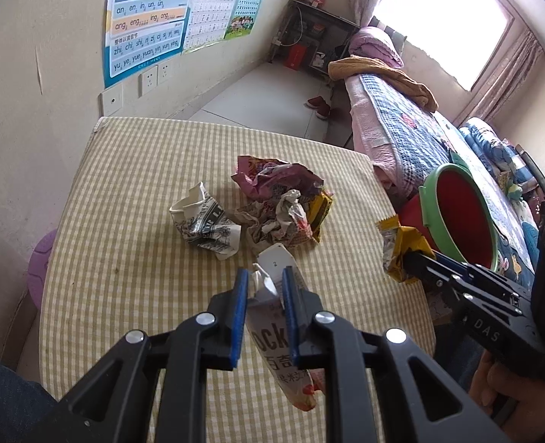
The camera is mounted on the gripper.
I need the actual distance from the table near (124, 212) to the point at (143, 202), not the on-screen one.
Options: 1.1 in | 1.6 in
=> 1.1 in
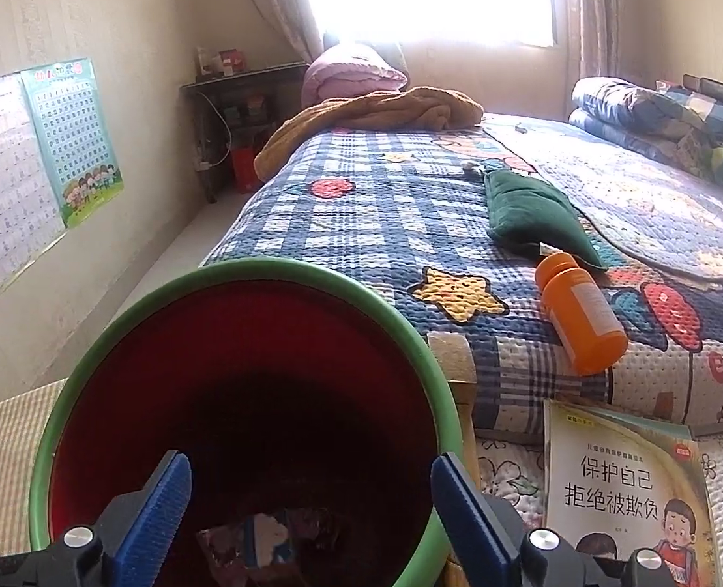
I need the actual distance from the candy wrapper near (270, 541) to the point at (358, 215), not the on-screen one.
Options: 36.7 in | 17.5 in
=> 17.5 in
